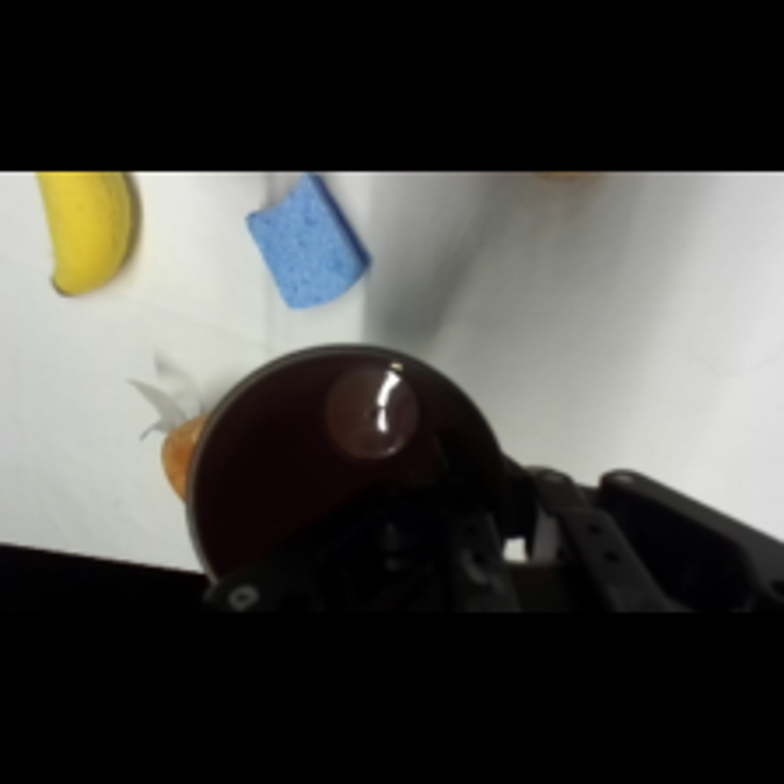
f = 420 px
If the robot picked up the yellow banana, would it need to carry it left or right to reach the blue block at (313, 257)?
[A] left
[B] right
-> [B]
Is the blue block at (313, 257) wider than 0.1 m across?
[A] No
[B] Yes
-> [A]
